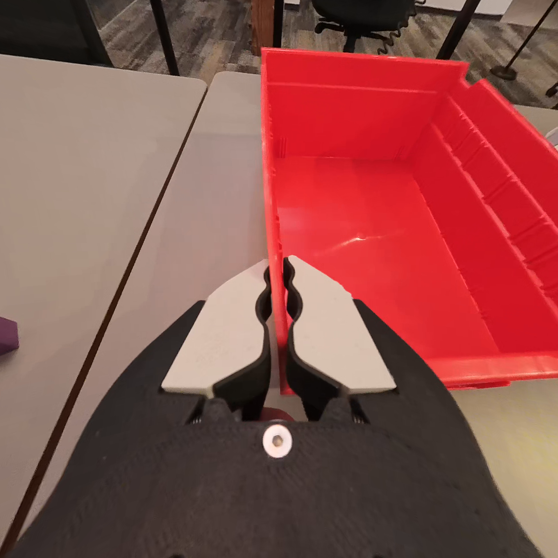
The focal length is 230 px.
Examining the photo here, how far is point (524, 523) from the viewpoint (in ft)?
0.49

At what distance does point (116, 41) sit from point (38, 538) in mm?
3113

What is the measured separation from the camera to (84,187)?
10.74 inches

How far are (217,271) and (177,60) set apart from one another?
2.55m

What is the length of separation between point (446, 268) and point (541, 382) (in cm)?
11.6

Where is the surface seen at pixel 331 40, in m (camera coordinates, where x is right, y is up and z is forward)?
(0.529, 2.422, 2.375)

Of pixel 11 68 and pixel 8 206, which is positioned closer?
pixel 8 206

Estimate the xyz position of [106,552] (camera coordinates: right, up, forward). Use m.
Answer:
(-0.027, -0.043, 0.036)

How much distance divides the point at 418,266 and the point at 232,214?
20.2cm

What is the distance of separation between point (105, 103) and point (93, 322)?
1.178ft

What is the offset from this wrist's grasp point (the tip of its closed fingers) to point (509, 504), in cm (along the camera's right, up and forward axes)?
(15.1, -15.9, 1.1)

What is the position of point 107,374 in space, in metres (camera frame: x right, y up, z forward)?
(-0.124, -0.069, 0.169)

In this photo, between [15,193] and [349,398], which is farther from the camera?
[15,193]

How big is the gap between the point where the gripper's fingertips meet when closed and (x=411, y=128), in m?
0.27

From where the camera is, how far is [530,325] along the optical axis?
0.18 meters

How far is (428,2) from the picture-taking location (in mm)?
2985

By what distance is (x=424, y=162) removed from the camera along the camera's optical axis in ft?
0.94

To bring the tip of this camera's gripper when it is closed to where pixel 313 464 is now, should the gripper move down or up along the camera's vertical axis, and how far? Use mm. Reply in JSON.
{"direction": "down", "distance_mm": 47}

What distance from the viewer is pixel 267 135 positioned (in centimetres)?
16.9

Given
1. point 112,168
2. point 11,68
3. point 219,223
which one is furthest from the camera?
point 11,68

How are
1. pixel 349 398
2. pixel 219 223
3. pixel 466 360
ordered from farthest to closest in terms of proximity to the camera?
1. pixel 219 223
2. pixel 466 360
3. pixel 349 398

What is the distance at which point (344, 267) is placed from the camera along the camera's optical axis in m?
0.23

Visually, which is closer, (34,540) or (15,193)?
(34,540)

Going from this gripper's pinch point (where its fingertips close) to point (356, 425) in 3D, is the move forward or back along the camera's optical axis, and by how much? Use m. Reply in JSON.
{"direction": "back", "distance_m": 0.091}

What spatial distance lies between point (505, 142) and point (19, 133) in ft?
1.81

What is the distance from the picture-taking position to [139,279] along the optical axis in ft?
0.69

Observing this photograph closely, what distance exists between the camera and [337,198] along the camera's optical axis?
0.906 ft
